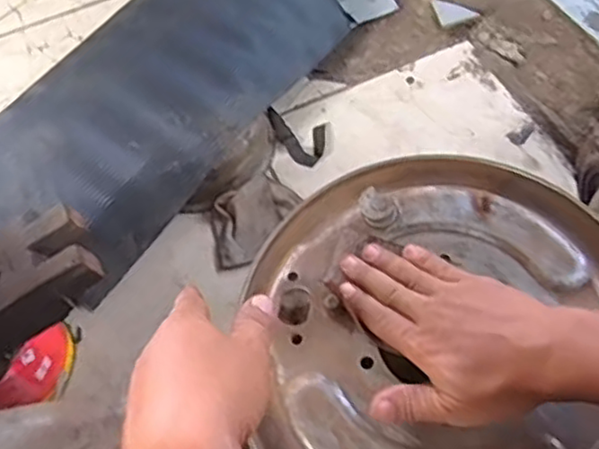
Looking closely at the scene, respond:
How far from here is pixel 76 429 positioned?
1.662 feet

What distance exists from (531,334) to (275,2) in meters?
0.741

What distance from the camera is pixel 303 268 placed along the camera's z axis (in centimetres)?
54.2

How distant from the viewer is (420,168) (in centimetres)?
58.2

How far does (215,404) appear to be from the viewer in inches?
12.28

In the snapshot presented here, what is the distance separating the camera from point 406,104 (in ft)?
3.400

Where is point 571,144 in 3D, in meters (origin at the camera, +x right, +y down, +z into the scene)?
(0.399, -0.120, 0.973)

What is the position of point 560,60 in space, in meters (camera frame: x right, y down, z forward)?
(0.424, -0.267, 1.058)

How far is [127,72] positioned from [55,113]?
0.377ft

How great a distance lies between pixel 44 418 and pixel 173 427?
0.851ft

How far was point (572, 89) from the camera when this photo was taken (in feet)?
3.373

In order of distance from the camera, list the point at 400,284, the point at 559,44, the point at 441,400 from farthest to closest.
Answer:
1. the point at 559,44
2. the point at 400,284
3. the point at 441,400

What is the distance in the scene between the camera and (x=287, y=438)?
49.4cm

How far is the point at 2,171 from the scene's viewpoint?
880 mm

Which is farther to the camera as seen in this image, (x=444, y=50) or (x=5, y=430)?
(x=444, y=50)

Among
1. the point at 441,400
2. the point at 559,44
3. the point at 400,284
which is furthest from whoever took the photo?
the point at 559,44

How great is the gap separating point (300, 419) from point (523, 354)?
161 mm

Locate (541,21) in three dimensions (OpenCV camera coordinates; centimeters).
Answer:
(40.8, -34.3, 109.0)

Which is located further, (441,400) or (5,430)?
(5,430)

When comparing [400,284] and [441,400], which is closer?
[441,400]

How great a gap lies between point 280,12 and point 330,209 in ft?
1.757

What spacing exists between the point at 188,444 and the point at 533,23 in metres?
1.004

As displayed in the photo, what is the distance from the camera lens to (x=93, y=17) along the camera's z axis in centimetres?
117.8
